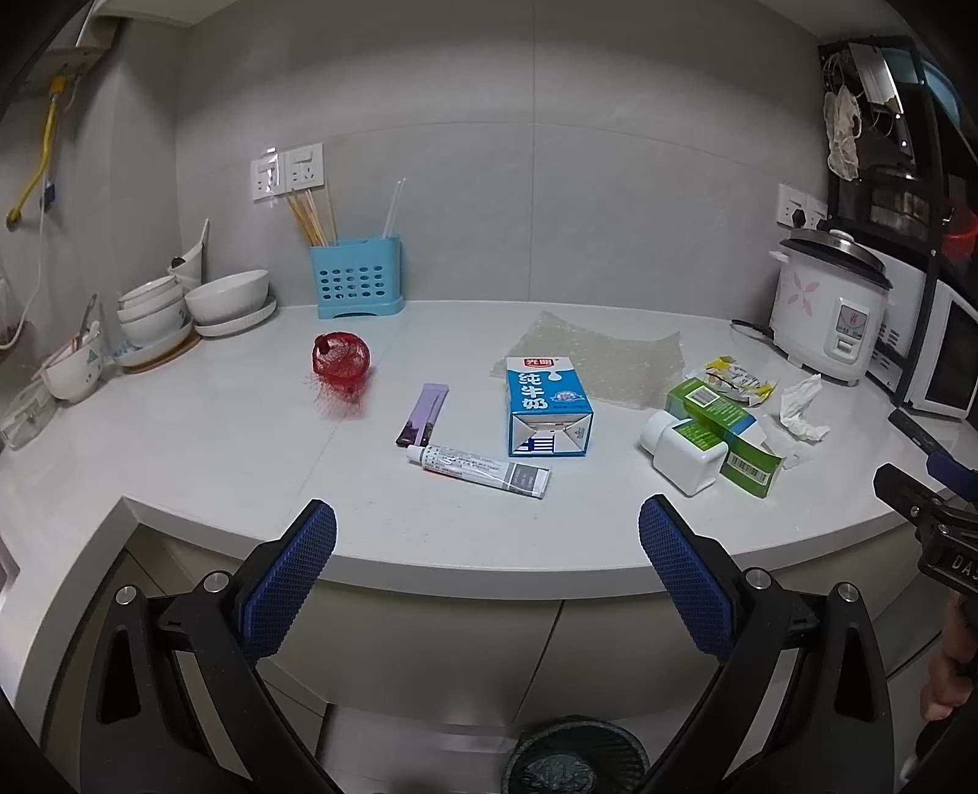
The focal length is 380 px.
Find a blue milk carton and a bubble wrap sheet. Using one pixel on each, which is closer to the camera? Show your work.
Blue milk carton: at (551, 411), depth ≈ 28.5 cm
Bubble wrap sheet: at (633, 373), depth ≈ 41.9 cm
Depths: 28.5 < 41.9
Closer: blue milk carton
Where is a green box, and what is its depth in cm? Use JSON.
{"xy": [749, 467], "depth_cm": 24.8}
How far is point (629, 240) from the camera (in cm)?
60.8
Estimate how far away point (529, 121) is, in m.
0.51
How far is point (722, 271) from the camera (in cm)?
61.4
